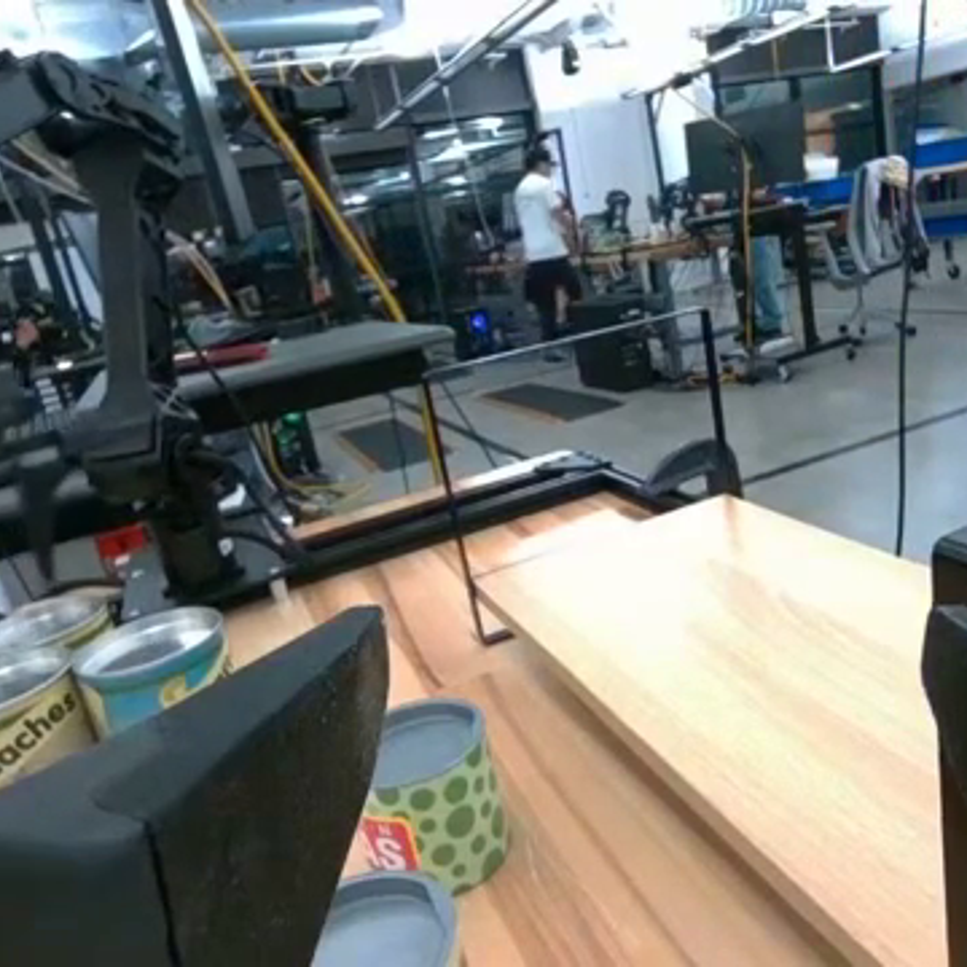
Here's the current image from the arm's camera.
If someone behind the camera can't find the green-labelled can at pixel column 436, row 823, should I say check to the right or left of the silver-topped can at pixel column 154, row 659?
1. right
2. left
1
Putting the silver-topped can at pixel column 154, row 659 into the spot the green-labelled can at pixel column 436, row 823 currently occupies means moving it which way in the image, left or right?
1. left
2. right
2
